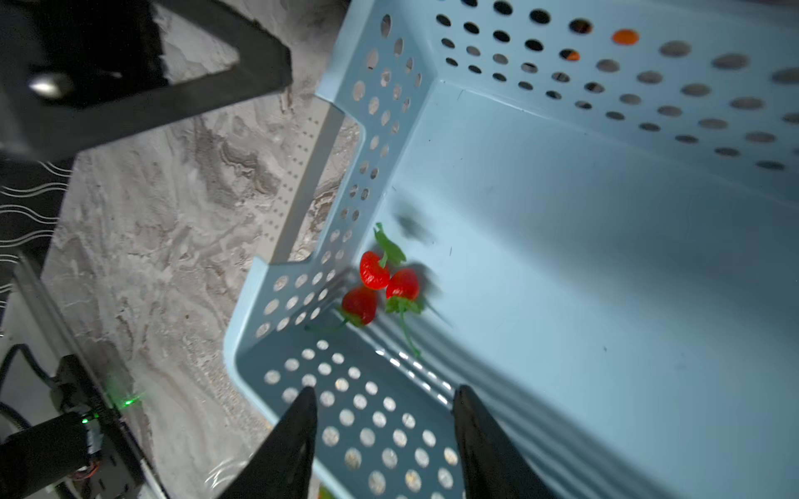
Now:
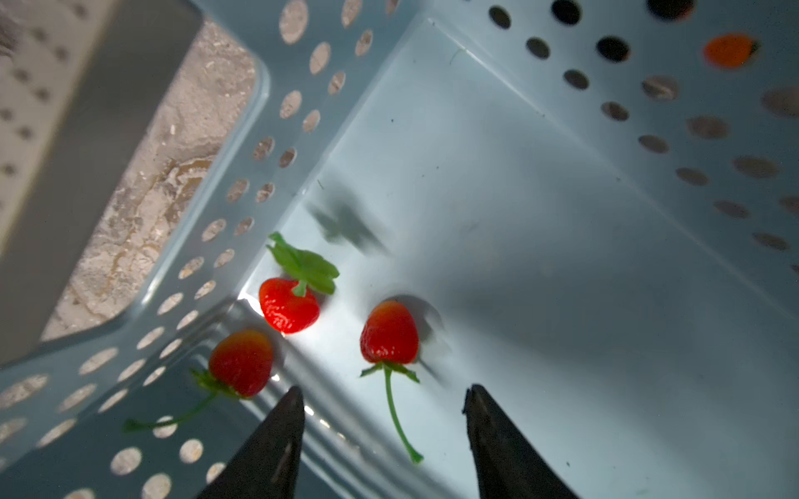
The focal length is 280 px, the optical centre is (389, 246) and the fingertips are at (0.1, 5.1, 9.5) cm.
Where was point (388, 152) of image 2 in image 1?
[430, 161]
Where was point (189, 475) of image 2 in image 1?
[339, 368]
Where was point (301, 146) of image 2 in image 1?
[381, 166]
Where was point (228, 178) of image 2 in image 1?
[350, 184]
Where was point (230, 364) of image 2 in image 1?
[354, 302]
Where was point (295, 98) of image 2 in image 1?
[376, 139]
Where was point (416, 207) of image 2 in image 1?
[451, 190]
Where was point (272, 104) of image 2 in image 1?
[366, 143]
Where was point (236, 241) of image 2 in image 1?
[353, 224]
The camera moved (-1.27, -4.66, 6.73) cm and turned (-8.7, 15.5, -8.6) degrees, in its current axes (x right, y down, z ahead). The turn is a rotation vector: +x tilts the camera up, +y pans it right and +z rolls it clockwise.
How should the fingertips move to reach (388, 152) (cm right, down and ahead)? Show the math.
In image 1: (430, 161)
Lens distortion: small, but non-square pixels can throw off triangulation
Depth ~ 11.7 cm
Right of the camera ~ -0.1 cm
Down from the camera ~ -3.6 cm
Offset = (right, down, depth) - fingertips = (-0.1, -3.6, 11.7) - (0.1, 5.1, 9.5) = (-0.2, -8.7, 2.2) cm
Is that point where the fingertips would close? no
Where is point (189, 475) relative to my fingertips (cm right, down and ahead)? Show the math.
In image 1: (339, 368)
Lens distortion: small
Without the rotation = (339, 368) rotated by (8.7, -15.5, 8.6) degrees = (244, 314)
Shift in y = 314 - 475 = -161 px
Pixels from centre = 314 - 246 = 68 px
Depth = (focal length * move down - pixels from centre * move ahead) / shift = (280 * (-4.66) - 68 * 6.73) / (-161) = (-1304.8 - 457.64) / (-161) = -1762.44 / (-161) = 10.9 cm
Right of the camera ~ -7.8 cm
Down from the camera ~ 8.4 cm
Offset = (right, down, depth) - fingertips = (-7.8, 8.4, 10.9) - (0.1, 5.1, 9.5) = (-7.9, 3.3, 1.4) cm
Is that point where the fingertips would close? no
